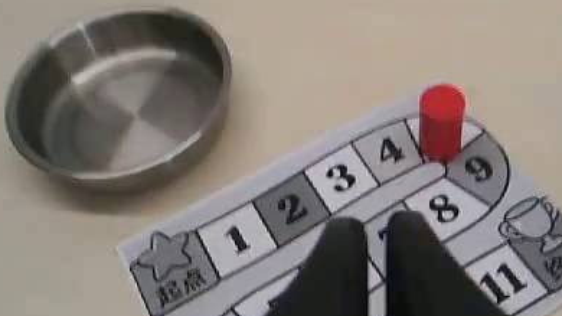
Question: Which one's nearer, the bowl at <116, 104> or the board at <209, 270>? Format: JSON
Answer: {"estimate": "board"}

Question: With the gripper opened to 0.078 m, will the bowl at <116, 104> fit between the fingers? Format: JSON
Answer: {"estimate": false}

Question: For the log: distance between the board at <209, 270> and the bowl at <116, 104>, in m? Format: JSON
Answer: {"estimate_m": 0.184}

